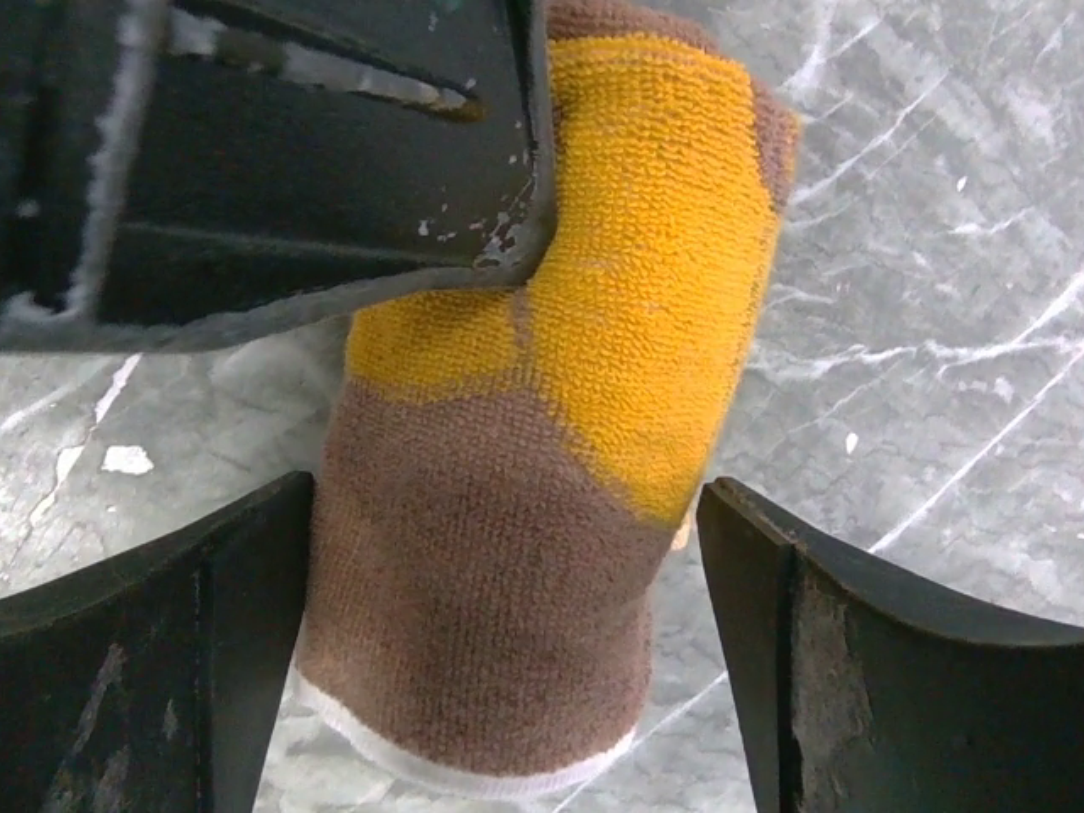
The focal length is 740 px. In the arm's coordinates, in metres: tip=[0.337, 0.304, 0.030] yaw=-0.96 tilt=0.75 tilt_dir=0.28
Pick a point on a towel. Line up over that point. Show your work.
Towel: pixel (530, 410)
Spot straight below the gripper: (508, 495)
Offset right in the picture ~ -0.004 m
Offset up in the picture ~ 0.024 m
Picture right, in the arm's axes = (cos(yaw), sin(yaw)) = (cos(-0.96), sin(-0.96)) = (0.574, -0.819)
Picture up, in the arm's axes = (-sin(yaw), cos(yaw)) = (0.819, 0.574)
Move = offset right * picture right + offset up * picture up = -0.004 * (0.574, -0.819) + 0.024 * (0.819, 0.574) = (0.017, 0.017) m
Target = tip + move = (0.337, 0.304) + (0.017, 0.017) = (0.354, 0.321) m
Length of the move = sqrt(0.017**2 + 0.017**2) = 0.024 m
Lined up before moving (within 0.02 m)? 0.024 >= 0.02, so no
